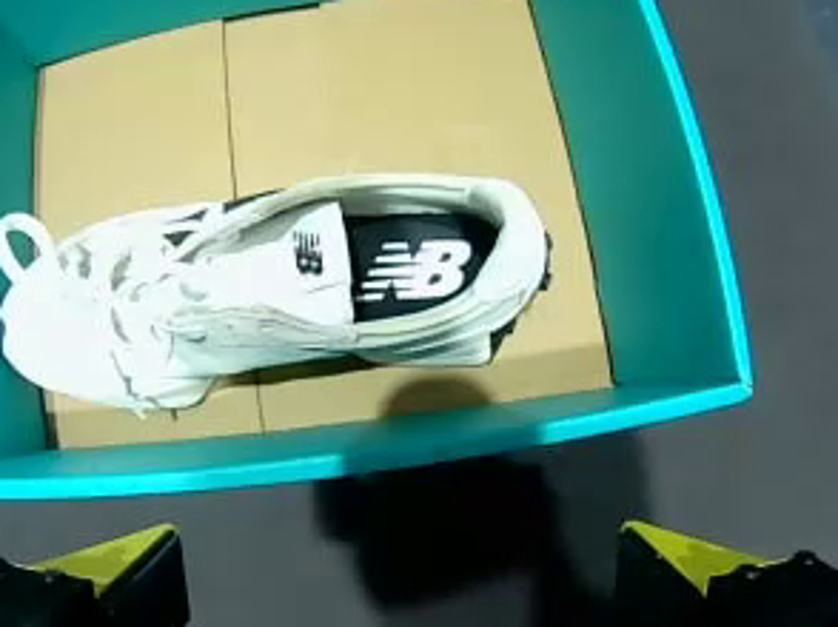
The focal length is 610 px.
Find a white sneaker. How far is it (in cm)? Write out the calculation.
Pixel: (275, 275)
Endpoints: (265, 196), (285, 366)
Size in the image = sqrt((285 - 265)^2 + (366 - 196)^2) = 171 px
Actual size ≈ 7.4 cm
Depth = focal length * actual size / size in the image = 610 * 7.4 / 171 = 26.4 cm
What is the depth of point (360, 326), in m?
0.252
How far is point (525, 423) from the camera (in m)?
0.221
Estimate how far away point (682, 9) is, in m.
0.393
